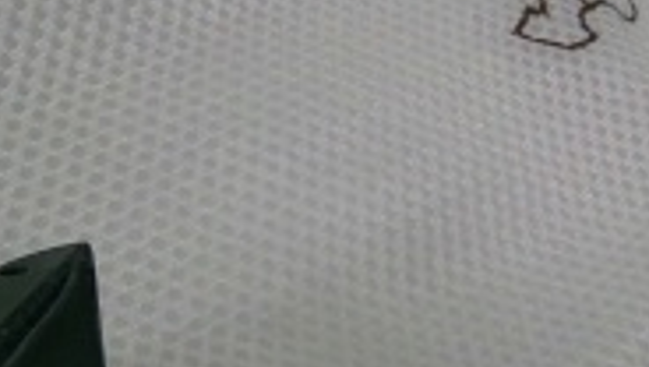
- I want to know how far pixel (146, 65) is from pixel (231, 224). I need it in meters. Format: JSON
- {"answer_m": 0.039}
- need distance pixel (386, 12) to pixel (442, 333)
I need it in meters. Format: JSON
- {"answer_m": 0.078}
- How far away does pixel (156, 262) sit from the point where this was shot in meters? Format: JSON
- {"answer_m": 0.137}
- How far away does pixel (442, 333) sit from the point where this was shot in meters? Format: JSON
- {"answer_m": 0.140}
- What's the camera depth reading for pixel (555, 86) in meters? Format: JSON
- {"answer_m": 0.179}
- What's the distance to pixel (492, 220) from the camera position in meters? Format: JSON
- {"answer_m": 0.156}
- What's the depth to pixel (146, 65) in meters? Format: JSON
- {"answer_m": 0.157}
